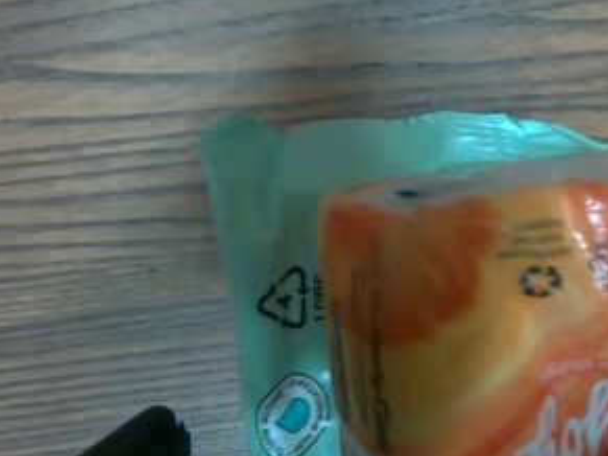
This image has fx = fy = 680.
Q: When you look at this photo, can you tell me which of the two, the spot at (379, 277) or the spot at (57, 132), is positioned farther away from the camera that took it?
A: The spot at (57, 132).
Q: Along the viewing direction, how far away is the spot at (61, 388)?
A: 21.9 centimeters.
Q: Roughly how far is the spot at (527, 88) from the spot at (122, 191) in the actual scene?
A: 12.1 centimeters.
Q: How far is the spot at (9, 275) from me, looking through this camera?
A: 21.0 centimeters.
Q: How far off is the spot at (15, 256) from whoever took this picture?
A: 20.8 centimeters.
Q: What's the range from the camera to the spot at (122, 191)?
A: 20.3 centimeters.
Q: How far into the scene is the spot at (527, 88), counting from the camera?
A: 19.2 centimeters.
